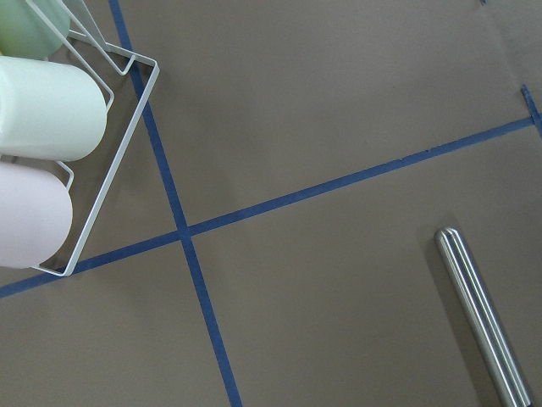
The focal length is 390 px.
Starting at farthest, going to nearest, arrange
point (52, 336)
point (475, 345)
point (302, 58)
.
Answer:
point (302, 58)
point (475, 345)
point (52, 336)

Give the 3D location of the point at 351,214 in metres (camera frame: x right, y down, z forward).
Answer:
(0.081, 0.009, 0.397)

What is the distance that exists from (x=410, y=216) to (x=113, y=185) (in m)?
0.297

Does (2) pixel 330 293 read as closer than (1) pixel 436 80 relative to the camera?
Yes

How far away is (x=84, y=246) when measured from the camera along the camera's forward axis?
372mm

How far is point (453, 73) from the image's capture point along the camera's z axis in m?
0.434

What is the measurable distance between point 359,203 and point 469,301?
14.0cm

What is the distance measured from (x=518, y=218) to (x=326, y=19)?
29.5cm

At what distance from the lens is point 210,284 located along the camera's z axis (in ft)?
1.230

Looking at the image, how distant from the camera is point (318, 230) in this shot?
39.2 centimetres

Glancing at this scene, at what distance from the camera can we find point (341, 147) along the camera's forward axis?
40.9 cm

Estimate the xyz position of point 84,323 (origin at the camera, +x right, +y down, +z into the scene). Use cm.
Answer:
(-17.1, 10.7, 36.0)

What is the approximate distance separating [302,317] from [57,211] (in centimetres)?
23.0

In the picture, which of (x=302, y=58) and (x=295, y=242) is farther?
(x=302, y=58)

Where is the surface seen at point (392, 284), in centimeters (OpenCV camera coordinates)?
(11.9, 7.7, 38.8)

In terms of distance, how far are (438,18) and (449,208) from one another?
21.8cm

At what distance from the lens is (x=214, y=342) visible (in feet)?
1.200

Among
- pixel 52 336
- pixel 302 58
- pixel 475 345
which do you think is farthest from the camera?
pixel 302 58

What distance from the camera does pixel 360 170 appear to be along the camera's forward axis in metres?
0.406

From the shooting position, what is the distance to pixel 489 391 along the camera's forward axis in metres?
0.377

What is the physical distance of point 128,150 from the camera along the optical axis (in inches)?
15.39

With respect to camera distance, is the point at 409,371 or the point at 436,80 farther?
the point at 436,80

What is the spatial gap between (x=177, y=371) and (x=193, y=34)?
33.8 centimetres
